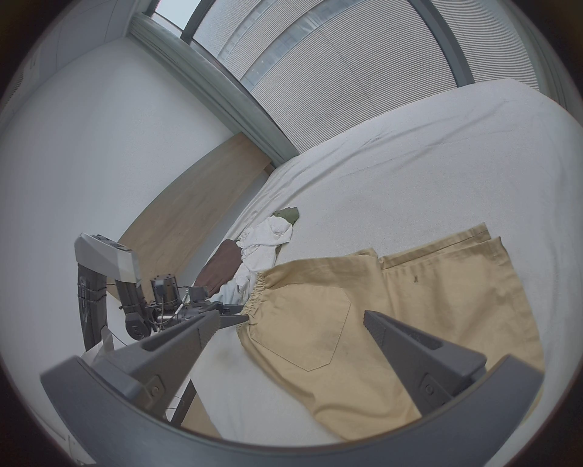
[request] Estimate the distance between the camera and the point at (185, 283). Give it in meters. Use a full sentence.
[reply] The point at (185, 283) lies at roughly 0.788 m from the camera.
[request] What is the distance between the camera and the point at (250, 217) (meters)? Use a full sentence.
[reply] In this image, the depth of the point at (250, 217) is roughly 0.853 m.
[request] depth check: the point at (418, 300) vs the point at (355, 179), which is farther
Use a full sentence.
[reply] Comparing the point at (355, 179) and the point at (418, 300), the more distant object is the point at (355, 179).
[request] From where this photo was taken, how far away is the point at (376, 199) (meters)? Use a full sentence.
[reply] Measured from the camera, the point at (376, 199) is 0.331 m away.
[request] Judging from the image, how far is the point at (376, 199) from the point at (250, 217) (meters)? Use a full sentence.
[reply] The estimated distance from the point at (250, 217) to the point at (376, 199) is 0.671 m.
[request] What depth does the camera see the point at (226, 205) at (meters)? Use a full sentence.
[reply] Seen from the camera, the point at (226, 205) lies at a depth of 1.032 m.
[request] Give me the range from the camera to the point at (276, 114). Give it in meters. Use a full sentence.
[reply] The depth of the point at (276, 114) is 1.093 m.
